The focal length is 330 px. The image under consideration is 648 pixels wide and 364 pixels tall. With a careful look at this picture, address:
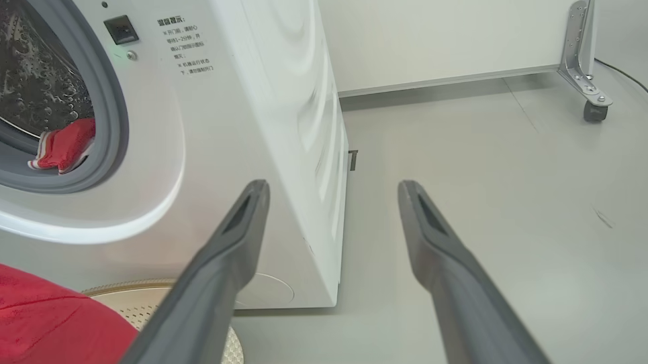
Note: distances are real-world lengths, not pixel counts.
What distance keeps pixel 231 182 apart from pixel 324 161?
0.741 feet

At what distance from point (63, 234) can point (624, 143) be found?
1.017m

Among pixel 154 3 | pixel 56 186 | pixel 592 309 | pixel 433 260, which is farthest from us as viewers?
pixel 592 309

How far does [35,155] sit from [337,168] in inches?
18.52

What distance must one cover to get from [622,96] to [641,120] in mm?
114

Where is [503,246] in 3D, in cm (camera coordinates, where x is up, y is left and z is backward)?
(-10.8, -30.0, -55.2)

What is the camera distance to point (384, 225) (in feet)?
2.115

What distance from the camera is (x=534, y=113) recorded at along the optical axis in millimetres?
811

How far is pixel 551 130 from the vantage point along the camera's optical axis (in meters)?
0.750

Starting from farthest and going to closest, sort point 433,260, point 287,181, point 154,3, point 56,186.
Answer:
point 56,186, point 287,181, point 154,3, point 433,260

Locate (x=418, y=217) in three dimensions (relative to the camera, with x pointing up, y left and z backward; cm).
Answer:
(-1.0, -2.7, -9.5)

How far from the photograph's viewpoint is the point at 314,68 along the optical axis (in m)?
0.543

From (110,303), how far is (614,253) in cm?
76.9

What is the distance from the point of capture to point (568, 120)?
2.501 feet

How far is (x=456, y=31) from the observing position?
796mm

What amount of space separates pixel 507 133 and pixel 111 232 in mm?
811

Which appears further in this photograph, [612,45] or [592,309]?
[612,45]

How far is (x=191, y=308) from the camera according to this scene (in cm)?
6.6

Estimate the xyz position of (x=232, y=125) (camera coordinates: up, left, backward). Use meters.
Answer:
(0.051, 0.083, -0.291)

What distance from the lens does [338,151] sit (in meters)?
0.694

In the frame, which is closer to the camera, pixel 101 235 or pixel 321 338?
pixel 101 235

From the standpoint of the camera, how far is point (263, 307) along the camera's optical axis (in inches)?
20.27

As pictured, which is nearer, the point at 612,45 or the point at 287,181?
the point at 287,181
